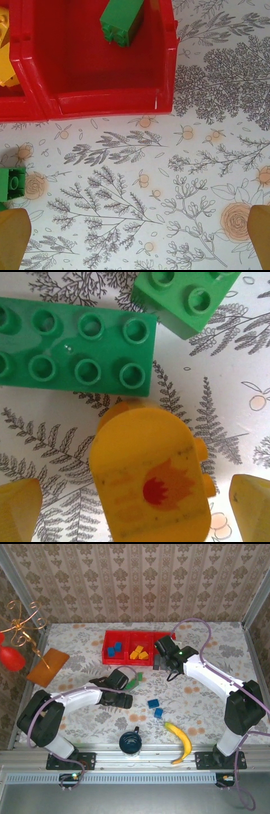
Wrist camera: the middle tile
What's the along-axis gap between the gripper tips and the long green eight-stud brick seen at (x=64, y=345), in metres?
0.012 m from the fingertips.
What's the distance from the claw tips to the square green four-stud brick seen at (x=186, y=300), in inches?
It measures 3.0 in.
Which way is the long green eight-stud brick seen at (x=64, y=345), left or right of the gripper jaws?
Looks like left.
